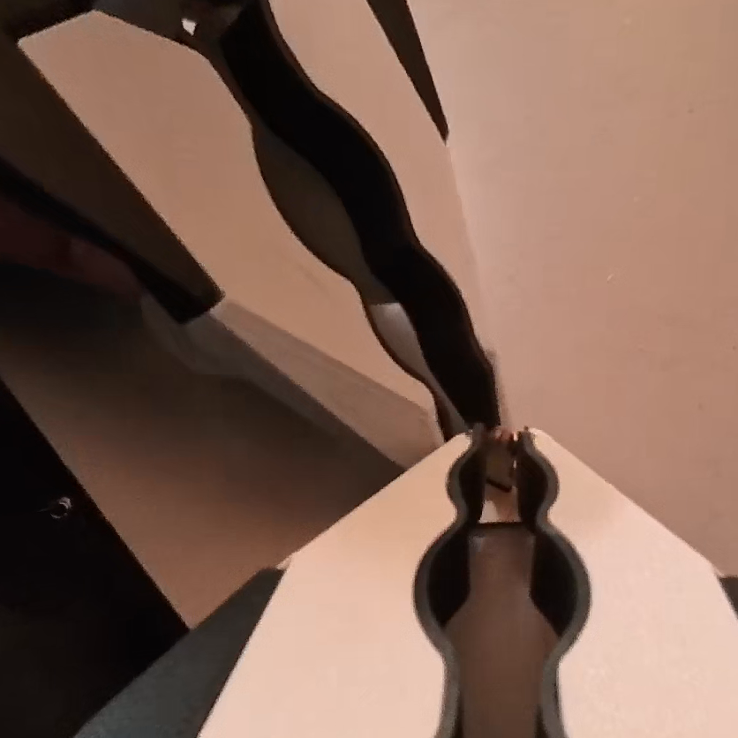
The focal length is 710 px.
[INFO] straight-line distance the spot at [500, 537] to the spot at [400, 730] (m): 0.097
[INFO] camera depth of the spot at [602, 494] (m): 0.104
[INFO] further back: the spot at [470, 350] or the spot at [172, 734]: spot at [470, 350]
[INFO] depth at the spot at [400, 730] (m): 0.068
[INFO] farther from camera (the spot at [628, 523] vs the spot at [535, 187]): spot at [535, 187]
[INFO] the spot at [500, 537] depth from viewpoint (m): 0.161
